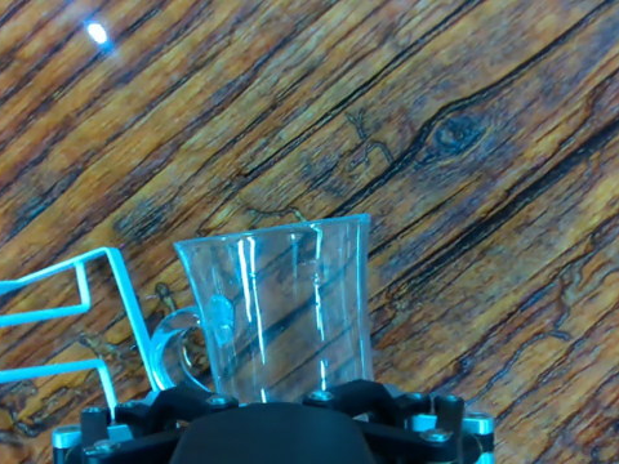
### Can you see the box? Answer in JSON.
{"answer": false}

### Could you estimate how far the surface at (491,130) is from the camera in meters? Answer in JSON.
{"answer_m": 0.31}

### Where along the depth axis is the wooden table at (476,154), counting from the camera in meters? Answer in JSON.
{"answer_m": 0.31}

